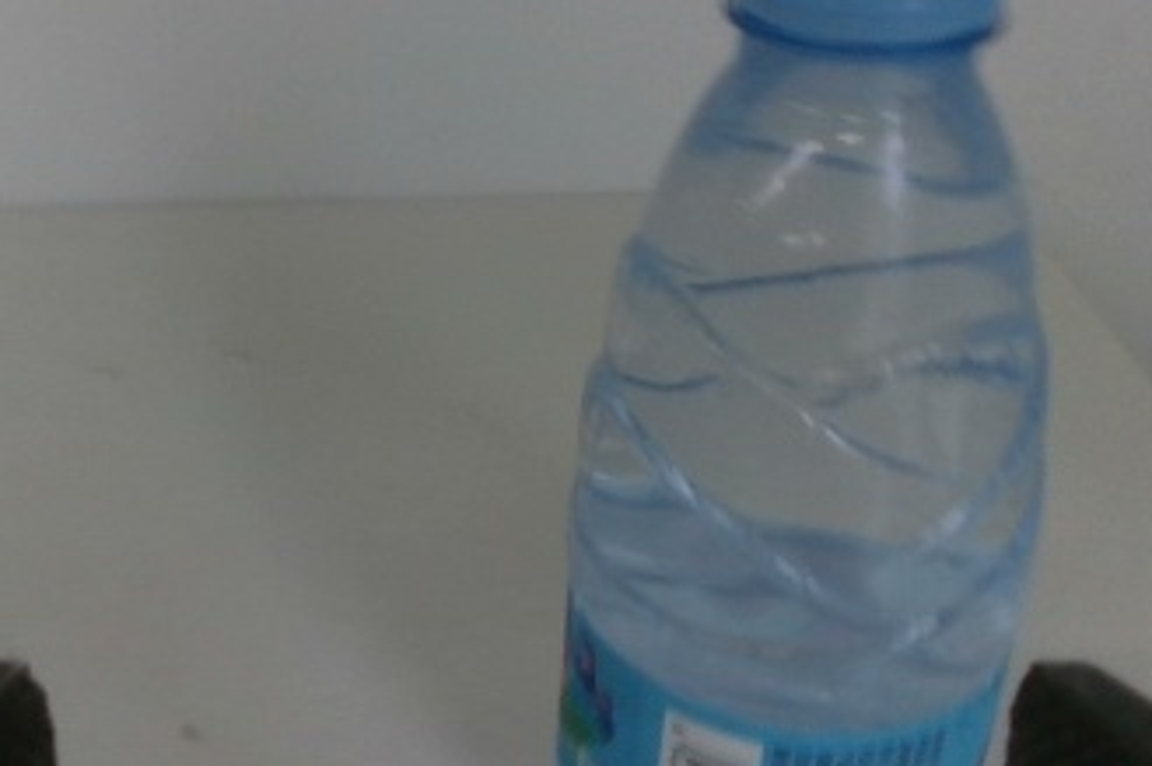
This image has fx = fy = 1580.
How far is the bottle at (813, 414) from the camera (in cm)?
21.0
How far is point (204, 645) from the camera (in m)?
0.309
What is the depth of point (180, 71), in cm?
45.4
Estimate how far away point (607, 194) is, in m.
0.482
